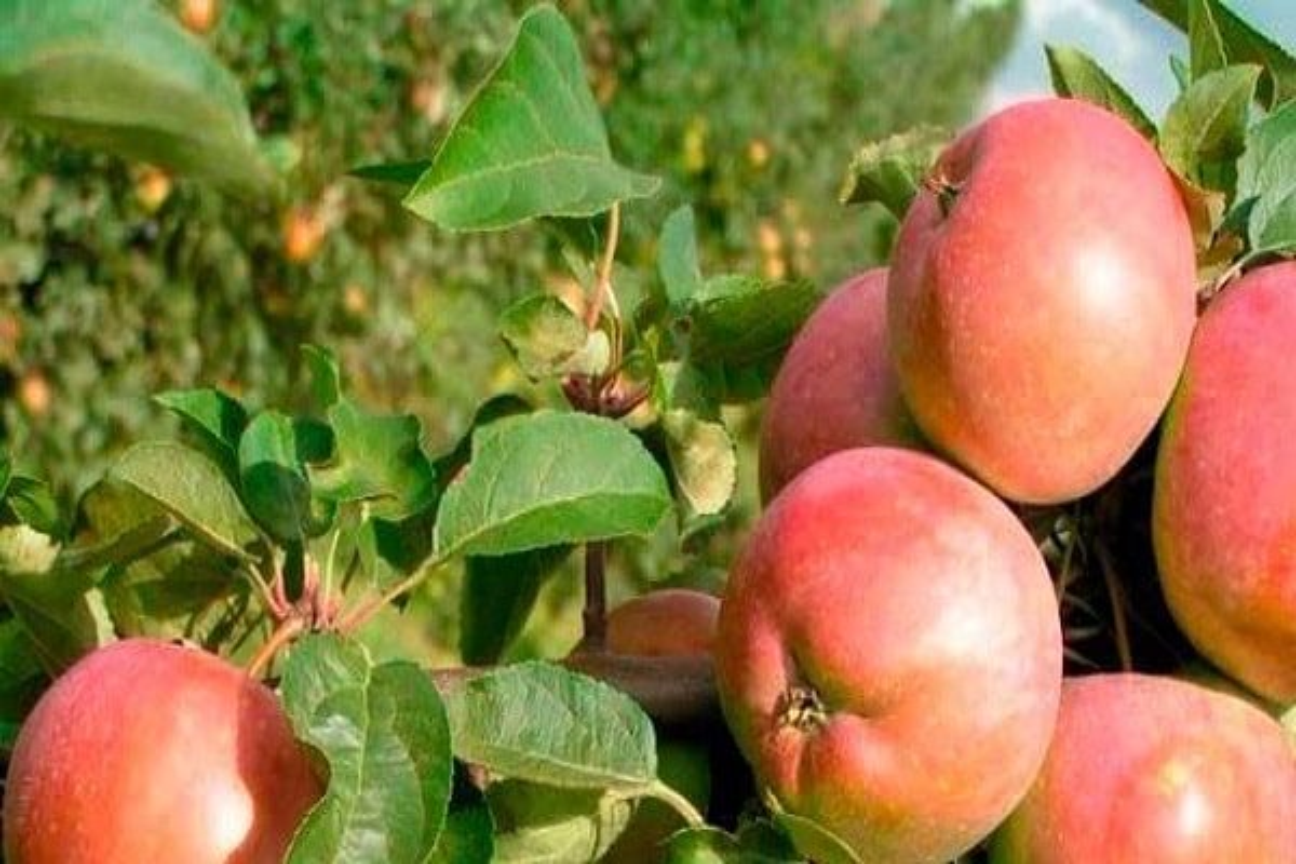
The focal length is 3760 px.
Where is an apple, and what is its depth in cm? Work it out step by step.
Position in the image: (1044, 299)
Endpoints: (1022, 502), (1061, 100)
Span in the image = √((1061 - 1022)² + (502 - 100)²) = 404 px
Real span ≈ 8.4 cm
Depth = focal length · real span / span in the image = 3760 · 8.4 / 404 = 78.2 cm
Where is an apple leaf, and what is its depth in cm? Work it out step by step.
Position in the image: (549, 487)
Endpoints: (439, 508), (659, 467)
Span in the image = √((659 - 439)² + (508 - 467)²) = 224 px
Real span ≈ 4.9 cm
Depth = focal length · real span / span in the image = 3760 · 4.9 / 224 = 82.2 cm
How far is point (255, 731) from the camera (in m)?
0.775
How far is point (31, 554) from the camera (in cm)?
85.2
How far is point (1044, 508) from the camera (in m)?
0.824
